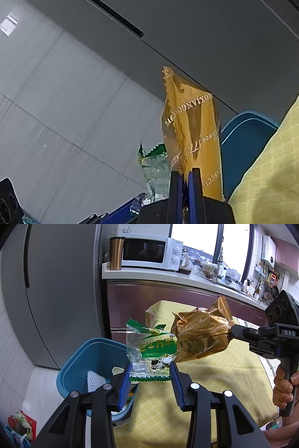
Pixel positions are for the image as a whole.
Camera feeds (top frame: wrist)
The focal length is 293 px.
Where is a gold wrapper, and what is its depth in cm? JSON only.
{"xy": [194, 141], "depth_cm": 13.1}
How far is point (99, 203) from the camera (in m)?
1.313
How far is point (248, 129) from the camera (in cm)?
44.5
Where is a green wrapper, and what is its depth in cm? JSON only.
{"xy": [153, 164], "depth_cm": 22.8}
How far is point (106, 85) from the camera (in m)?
1.368
